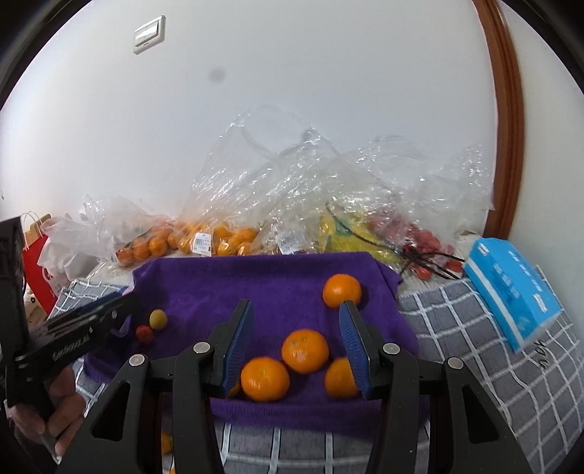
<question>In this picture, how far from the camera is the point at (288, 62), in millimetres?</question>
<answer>298 millimetres.</answer>
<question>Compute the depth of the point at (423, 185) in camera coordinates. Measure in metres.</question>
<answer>0.373 metres.</answer>
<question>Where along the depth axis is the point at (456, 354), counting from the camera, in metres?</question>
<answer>0.173 metres.</answer>
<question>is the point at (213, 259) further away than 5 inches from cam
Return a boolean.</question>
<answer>True</answer>
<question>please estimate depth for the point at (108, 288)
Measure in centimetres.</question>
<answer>29.4 centimetres.</answer>
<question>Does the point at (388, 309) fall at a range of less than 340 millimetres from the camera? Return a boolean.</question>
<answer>True</answer>
